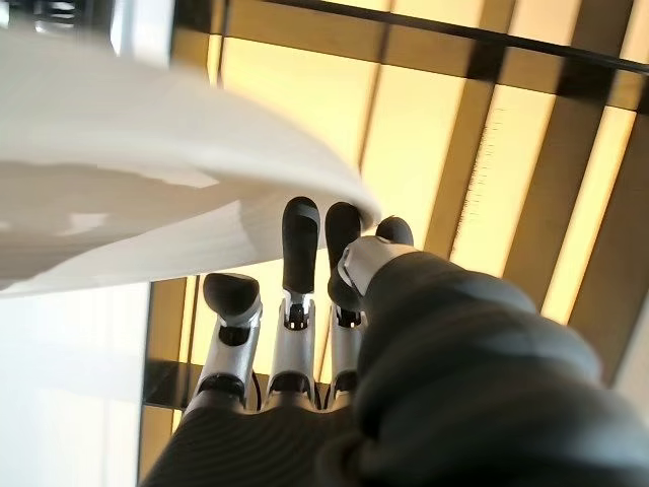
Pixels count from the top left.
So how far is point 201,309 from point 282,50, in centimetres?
I get 40.4 cm.
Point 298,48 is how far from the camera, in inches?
It's roughly 17.3 in from the lens.
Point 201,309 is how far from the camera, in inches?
Point 201,309 sits about 19.6 in away.
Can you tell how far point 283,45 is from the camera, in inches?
17.2 in or so.
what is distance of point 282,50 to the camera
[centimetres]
I'd say 43.1 cm.
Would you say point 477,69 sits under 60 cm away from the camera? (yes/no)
yes
